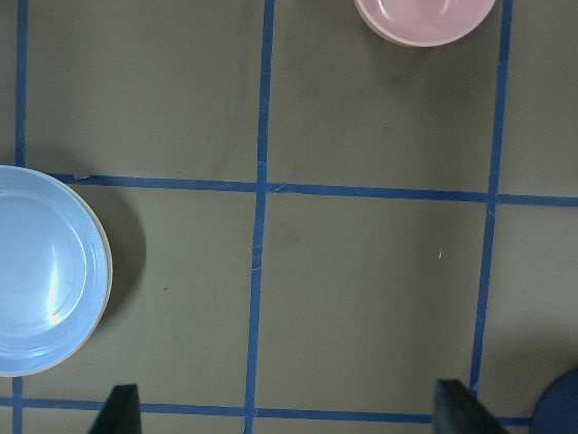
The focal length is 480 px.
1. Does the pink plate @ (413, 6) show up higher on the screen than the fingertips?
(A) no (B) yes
(B)
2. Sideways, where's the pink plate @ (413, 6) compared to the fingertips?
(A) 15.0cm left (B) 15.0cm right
(B)
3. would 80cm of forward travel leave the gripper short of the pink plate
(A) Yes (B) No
(B)
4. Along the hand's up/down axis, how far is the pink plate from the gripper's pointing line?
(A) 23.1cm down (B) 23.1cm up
(B)
